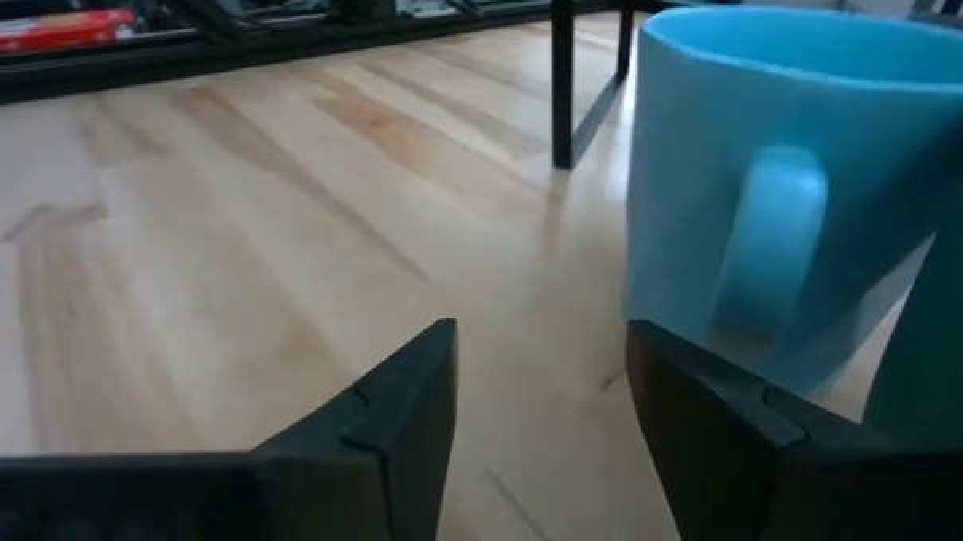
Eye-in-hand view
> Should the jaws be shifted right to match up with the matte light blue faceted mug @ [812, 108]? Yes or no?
Yes.
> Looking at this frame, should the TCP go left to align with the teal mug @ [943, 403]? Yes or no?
No.
